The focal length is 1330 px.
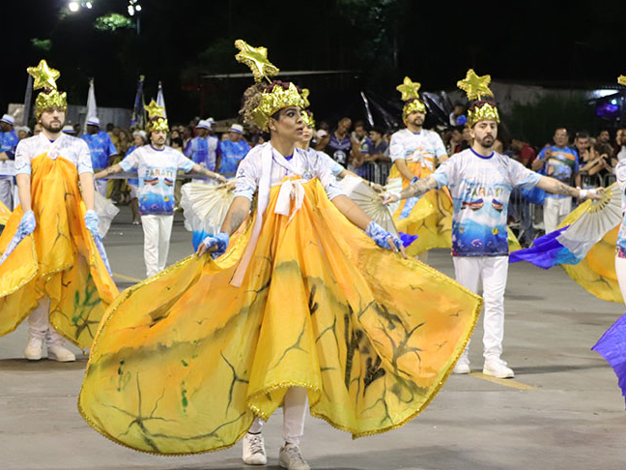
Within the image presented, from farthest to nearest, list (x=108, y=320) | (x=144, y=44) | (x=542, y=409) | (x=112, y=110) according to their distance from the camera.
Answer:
(x=144, y=44) > (x=112, y=110) > (x=542, y=409) > (x=108, y=320)

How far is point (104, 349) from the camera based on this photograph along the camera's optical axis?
6.65m

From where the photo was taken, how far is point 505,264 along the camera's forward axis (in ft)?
33.4

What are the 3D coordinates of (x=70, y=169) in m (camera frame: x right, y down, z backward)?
(-1.88, -0.50, -10.23)

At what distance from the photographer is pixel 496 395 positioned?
910cm

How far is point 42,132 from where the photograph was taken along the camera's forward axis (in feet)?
34.2

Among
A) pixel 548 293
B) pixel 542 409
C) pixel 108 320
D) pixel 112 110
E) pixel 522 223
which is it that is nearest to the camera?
pixel 108 320

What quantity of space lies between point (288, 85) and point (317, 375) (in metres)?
1.65

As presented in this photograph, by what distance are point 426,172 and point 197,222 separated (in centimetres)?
533

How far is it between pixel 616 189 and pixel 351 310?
12.9 feet

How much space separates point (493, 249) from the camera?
9.99m

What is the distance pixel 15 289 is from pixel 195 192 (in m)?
1.94

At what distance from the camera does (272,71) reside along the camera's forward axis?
727 centimetres

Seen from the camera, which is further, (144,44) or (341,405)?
(144,44)

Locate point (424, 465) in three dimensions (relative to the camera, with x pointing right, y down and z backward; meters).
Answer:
(0.58, 1.19, -6.90)

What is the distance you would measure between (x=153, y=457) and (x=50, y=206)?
3.53 m

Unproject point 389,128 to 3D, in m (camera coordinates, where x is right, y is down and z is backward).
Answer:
(1.60, -2.22, -27.68)

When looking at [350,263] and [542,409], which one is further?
[542,409]

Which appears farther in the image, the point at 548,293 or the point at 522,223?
the point at 522,223

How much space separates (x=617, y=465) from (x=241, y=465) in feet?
6.41

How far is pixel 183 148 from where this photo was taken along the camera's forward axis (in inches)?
1125

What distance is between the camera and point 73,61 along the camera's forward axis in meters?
61.6

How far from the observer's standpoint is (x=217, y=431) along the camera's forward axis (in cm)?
663
